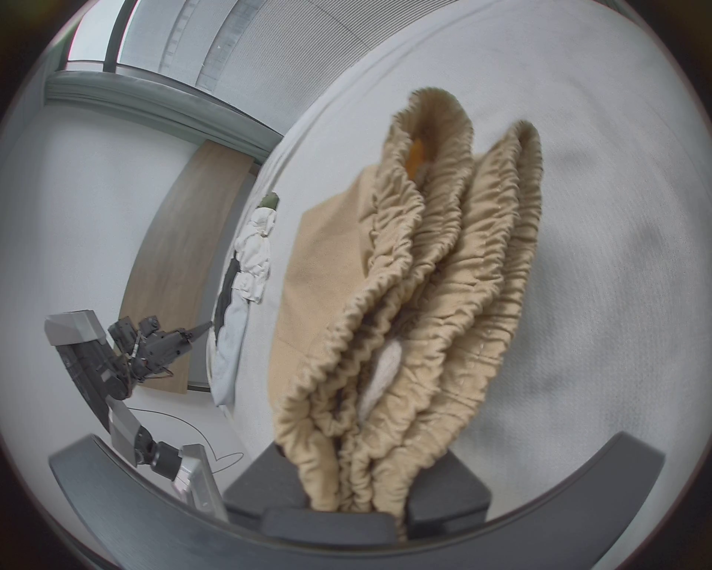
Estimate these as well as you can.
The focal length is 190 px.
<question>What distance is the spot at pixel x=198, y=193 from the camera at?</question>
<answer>0.854m from the camera.</answer>
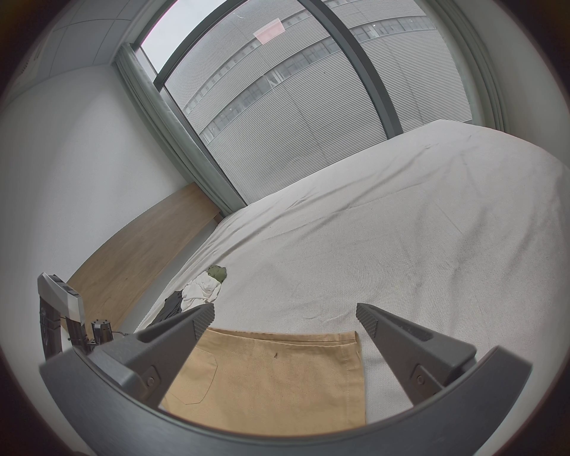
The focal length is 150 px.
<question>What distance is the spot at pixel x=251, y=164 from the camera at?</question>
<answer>1.230m from the camera.</answer>
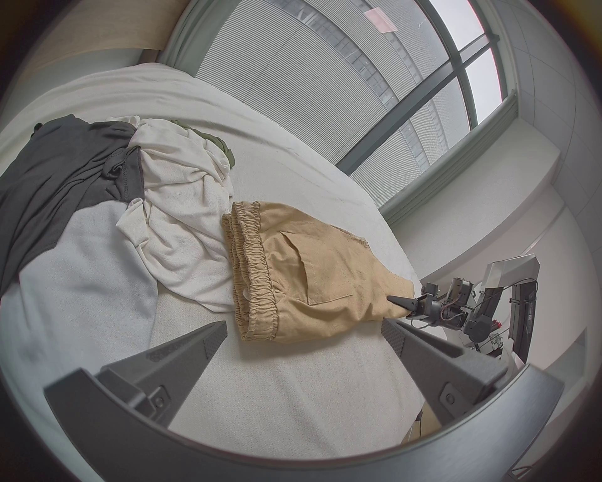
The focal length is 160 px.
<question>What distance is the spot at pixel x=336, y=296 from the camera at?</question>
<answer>0.209m from the camera.</answer>
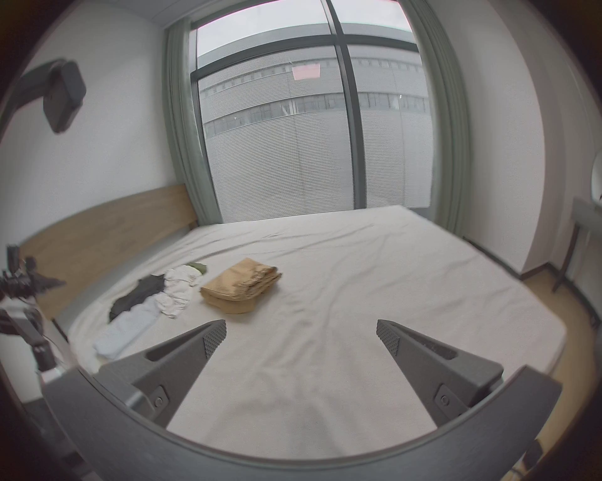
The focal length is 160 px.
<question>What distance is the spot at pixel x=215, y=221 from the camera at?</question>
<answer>1.497m from the camera.</answer>
